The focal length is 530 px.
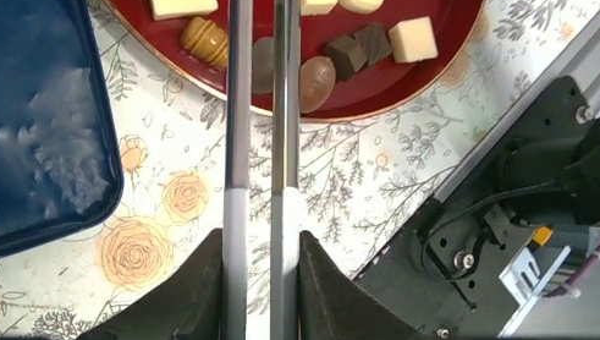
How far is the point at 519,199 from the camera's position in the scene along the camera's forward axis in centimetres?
38.0

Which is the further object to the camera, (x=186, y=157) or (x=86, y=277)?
(x=186, y=157)

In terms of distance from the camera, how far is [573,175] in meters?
0.325

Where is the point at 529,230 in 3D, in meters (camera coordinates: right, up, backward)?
(0.175, -0.046, -0.410)

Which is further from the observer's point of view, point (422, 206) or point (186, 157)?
point (422, 206)

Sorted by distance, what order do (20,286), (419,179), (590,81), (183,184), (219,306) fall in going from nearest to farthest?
1. (219,306)
2. (20,286)
3. (183,184)
4. (419,179)
5. (590,81)

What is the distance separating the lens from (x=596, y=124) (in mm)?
317

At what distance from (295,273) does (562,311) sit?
40.0 cm

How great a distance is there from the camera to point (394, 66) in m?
0.365

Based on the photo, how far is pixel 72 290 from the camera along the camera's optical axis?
0.270 metres

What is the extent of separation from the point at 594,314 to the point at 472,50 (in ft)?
0.812

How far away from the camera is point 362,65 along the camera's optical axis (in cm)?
33.0

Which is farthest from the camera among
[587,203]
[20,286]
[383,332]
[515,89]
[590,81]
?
[590,81]

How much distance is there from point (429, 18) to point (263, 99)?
0.454 feet

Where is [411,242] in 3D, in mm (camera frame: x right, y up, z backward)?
(77, -51, -371)

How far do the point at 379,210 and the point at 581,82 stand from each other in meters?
0.235

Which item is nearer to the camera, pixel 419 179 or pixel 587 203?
pixel 587 203

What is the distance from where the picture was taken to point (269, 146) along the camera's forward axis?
0.323 m

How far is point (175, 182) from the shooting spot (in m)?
0.297

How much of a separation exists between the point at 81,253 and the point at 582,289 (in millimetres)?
396

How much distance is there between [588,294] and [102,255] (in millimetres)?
393

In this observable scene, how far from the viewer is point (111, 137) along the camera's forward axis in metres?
0.276

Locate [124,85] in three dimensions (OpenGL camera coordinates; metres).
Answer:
(-0.098, 0.047, -0.286)
